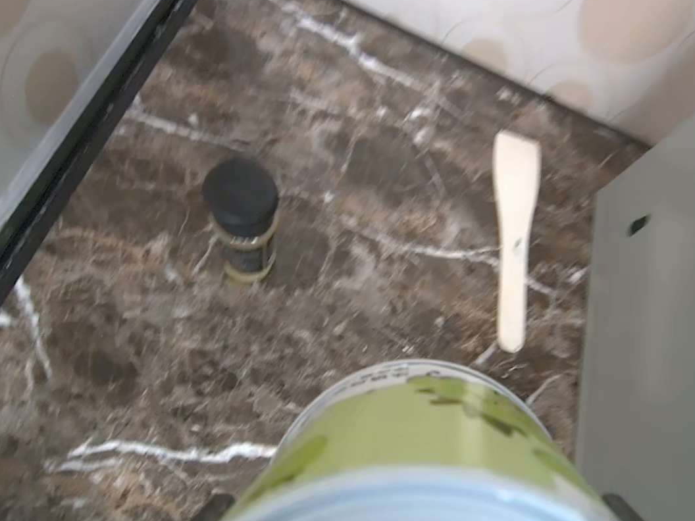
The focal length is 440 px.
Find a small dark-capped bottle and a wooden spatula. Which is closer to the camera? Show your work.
Small dark-capped bottle: pixel (241, 193), depth ≈ 24.9 cm
Wooden spatula: pixel (518, 158), depth ≈ 45.3 cm
Comparison: 24.9 < 45.3
Closer: small dark-capped bottle
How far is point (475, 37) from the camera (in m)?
0.494
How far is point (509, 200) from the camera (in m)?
0.433
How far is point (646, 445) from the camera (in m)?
0.297
